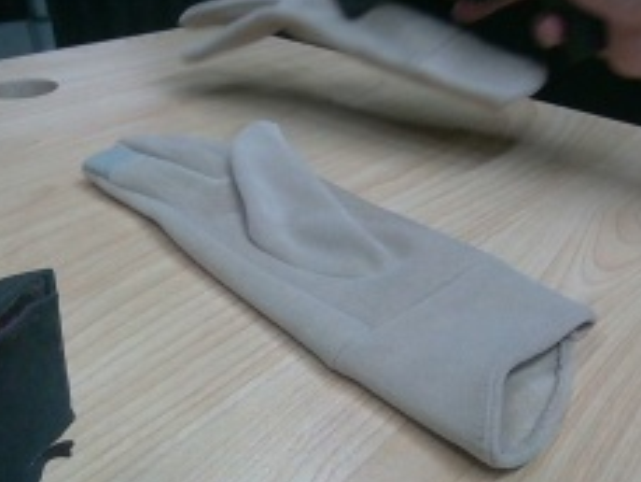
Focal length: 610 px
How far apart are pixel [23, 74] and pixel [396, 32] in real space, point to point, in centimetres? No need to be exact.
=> They're about 29 cm apart.
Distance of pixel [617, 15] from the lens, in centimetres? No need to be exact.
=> Approximately 29 cm.
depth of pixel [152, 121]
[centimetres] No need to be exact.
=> It's about 39 cm away.
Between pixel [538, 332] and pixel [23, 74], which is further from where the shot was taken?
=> It would be pixel [23, 74].
